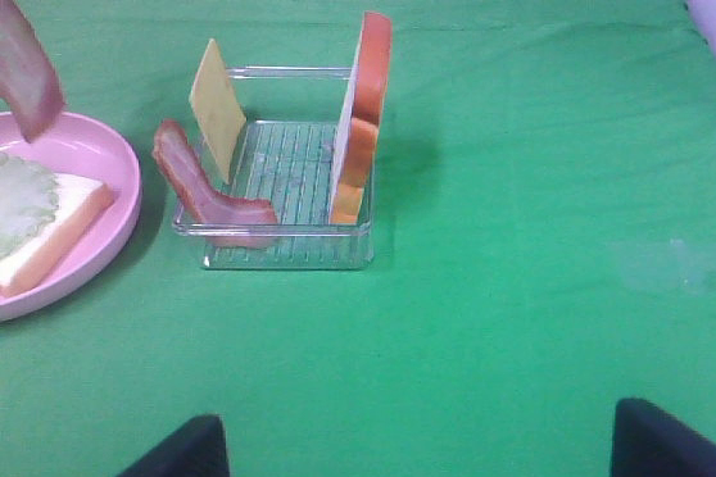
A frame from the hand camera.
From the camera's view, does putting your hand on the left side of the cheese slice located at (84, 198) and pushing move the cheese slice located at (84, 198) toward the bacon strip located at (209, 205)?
yes
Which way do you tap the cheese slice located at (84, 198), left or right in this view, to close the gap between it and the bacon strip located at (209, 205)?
right
